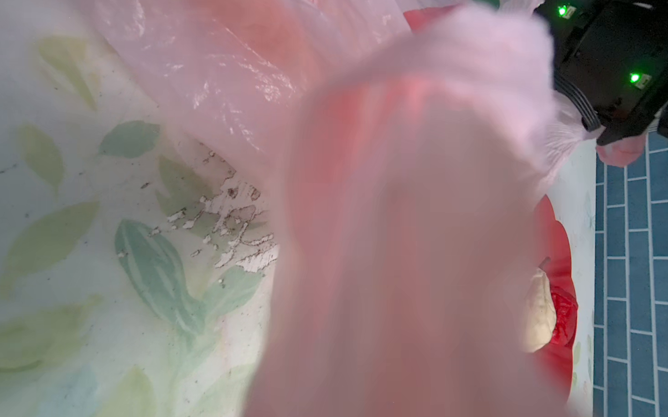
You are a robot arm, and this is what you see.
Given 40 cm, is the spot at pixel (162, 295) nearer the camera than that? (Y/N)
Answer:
Y
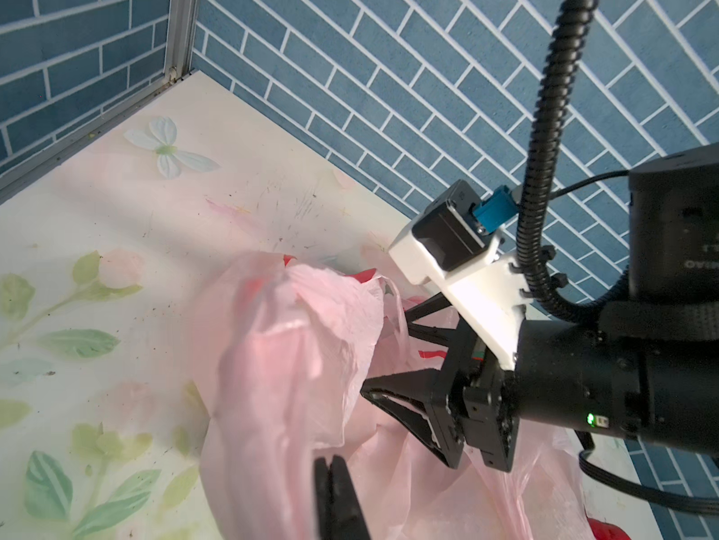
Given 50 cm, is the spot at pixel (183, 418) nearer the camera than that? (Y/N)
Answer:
Y
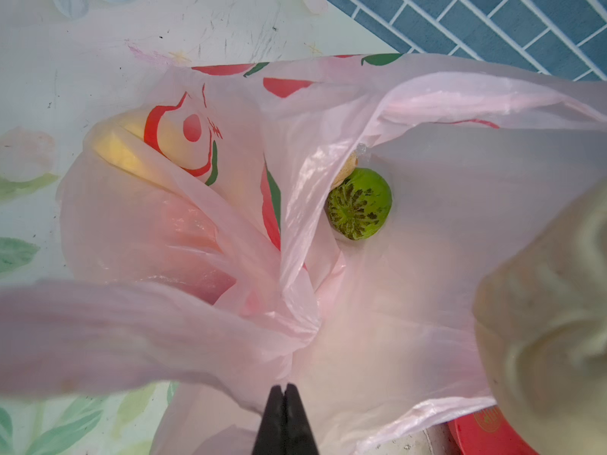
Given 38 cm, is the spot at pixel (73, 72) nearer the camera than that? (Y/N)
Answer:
Y
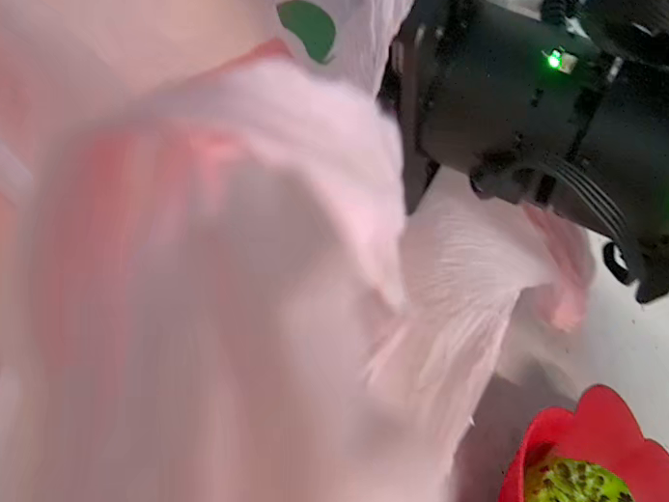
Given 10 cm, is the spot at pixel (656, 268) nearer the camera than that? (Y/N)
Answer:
N
